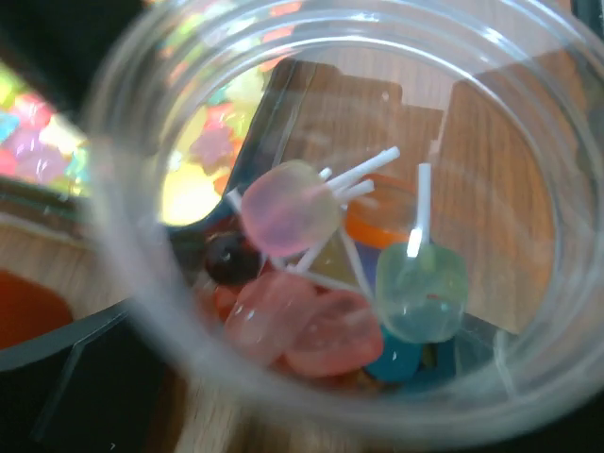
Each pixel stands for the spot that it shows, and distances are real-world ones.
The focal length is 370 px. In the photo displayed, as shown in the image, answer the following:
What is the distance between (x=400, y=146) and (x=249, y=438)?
0.479 feet

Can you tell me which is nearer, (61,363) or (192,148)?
(61,363)

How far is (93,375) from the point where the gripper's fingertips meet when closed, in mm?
76

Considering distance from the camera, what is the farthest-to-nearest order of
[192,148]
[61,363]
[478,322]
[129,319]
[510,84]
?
1. [510,84]
2. [192,148]
3. [478,322]
4. [129,319]
5. [61,363]

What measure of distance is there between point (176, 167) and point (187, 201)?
0.061ft

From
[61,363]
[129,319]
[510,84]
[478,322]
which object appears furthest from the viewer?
[510,84]

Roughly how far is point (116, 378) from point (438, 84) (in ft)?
0.669

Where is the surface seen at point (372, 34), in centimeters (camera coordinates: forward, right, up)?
(21.5, 3.8, 11.5)

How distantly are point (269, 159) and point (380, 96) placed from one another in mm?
74

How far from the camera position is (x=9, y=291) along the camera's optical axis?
12.0cm

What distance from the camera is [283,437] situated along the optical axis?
13.1 cm

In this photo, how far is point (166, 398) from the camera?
0.444 feet

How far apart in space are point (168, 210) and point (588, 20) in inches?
11.16

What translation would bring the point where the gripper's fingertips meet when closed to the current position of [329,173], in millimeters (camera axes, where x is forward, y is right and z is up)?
(27, 18, 51)

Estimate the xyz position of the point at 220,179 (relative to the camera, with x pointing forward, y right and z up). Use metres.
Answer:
(0.166, -0.039, 0.022)

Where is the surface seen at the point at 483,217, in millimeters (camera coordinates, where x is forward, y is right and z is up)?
(172, 82, 6)

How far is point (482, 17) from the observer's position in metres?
0.228

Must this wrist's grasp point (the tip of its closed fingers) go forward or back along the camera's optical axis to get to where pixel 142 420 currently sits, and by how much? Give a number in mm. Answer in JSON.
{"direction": "back", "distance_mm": 35}

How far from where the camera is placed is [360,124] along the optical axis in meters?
0.190

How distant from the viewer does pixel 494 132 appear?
0.193m

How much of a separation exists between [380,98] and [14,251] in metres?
0.189

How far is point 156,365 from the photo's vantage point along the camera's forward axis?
124 millimetres

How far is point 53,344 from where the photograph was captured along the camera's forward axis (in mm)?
82

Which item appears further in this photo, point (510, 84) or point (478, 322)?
point (510, 84)

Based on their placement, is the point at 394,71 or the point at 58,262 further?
the point at 394,71

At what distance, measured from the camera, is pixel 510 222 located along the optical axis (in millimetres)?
171

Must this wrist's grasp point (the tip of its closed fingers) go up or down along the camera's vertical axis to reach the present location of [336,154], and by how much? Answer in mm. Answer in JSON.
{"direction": "up", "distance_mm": 62}
